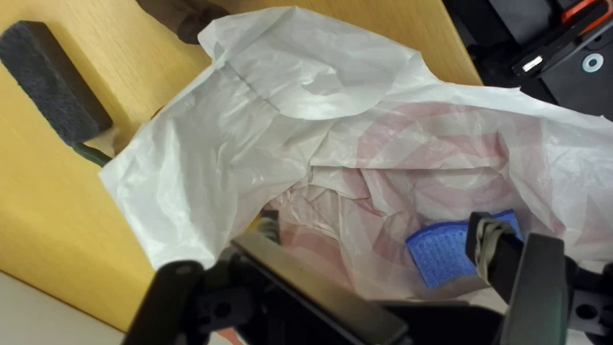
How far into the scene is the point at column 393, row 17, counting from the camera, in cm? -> about 31.5 cm
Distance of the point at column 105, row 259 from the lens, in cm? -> about 48.8 cm
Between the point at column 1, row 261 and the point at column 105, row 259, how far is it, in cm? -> about 18.1 cm
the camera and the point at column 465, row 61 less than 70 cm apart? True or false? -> true
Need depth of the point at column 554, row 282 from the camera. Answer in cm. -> about 9.5 cm
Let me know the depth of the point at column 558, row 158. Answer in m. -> about 0.268 m
